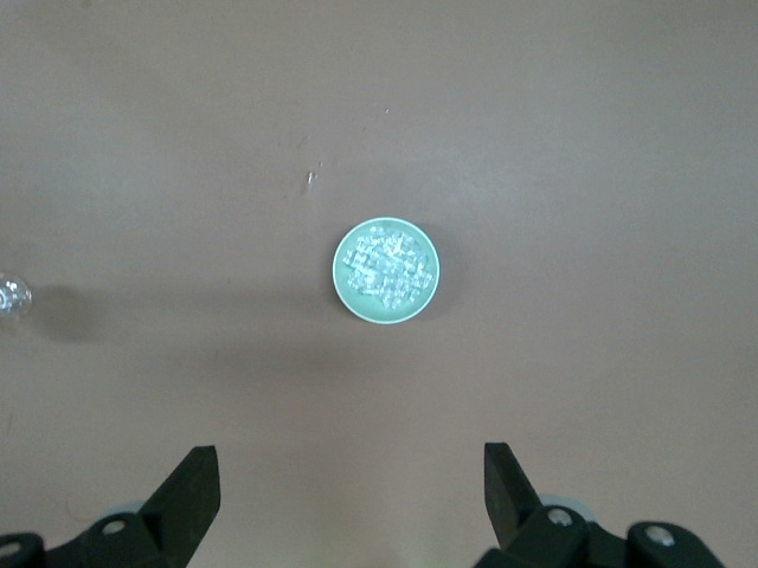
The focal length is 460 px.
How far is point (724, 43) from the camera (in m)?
0.583
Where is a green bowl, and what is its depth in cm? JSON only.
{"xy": [370, 308], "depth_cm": 60.9}
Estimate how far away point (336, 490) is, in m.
0.677
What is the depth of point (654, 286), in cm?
62.7
